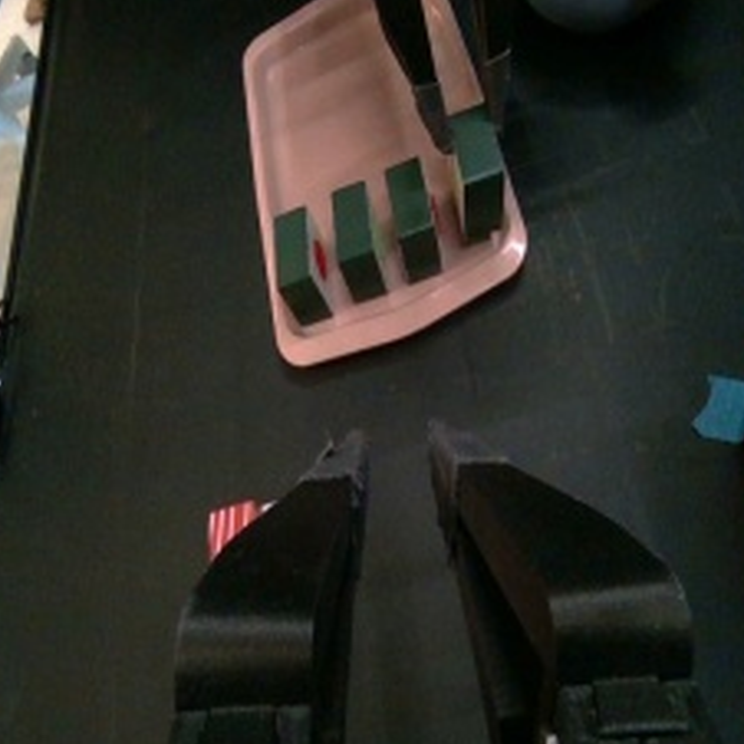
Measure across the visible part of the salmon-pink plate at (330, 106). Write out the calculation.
Actual size ≈ 22.5 cm
Edge pixels: (260, 37), (427, 324)
Size in pixels = sqrt((427 - 260)^2 + (324 - 37)^2) = 332 px
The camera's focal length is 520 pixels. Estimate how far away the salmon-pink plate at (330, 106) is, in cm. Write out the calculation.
Distance = focal length * actual size / size in pixels = 520 * 22.5 / 332 = 35.2 cm
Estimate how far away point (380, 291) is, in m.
0.297
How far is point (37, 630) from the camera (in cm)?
29.3
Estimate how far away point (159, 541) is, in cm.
29.2
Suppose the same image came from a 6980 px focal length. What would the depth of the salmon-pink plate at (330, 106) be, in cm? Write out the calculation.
Distance = focal length * actual size / size in pixels = 6980 * 22.5 / 332 = 473.0 cm
